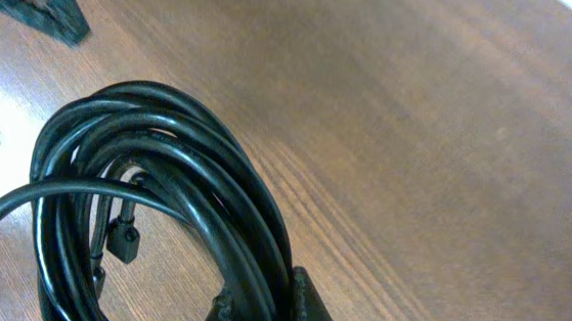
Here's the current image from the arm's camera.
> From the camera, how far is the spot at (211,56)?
Its depth is about 0.377 meters.
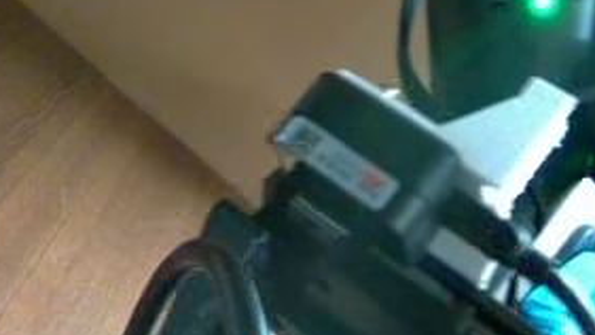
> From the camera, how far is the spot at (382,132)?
Its depth is about 0.159 meters.
